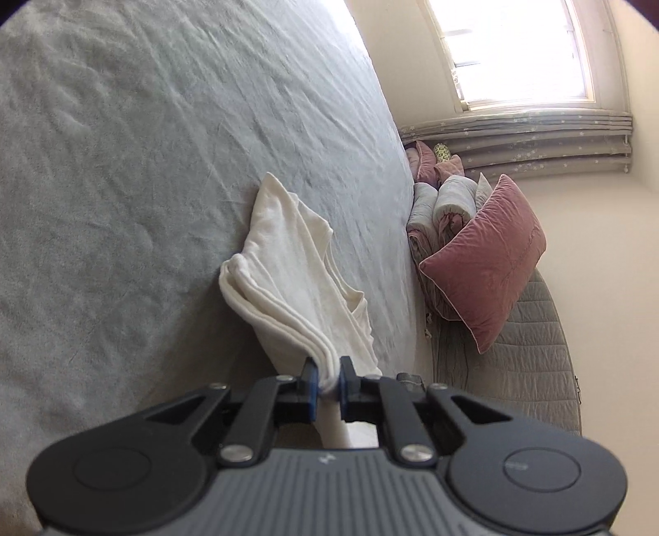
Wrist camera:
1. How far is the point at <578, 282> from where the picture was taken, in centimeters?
It's 131.3 cm away.
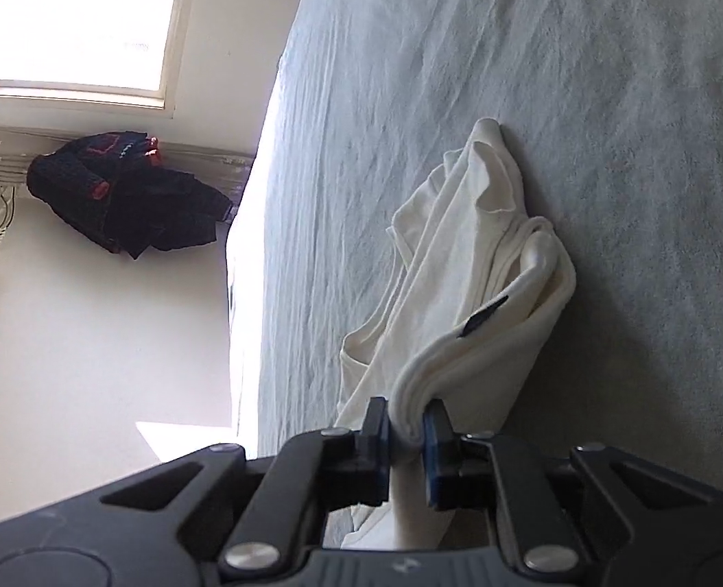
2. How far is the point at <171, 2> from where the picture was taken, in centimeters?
It's 223.1 cm away.
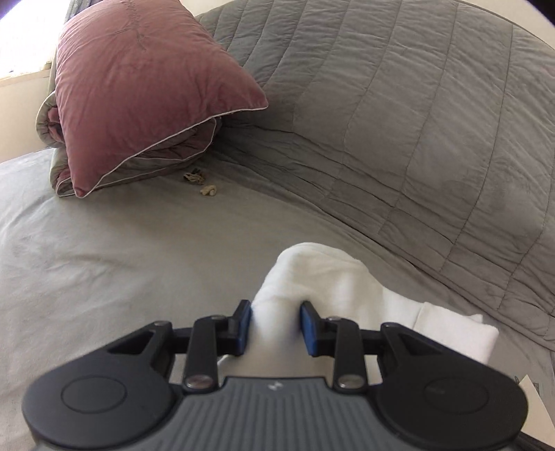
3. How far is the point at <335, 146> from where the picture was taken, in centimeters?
It's 50.0 cm away.
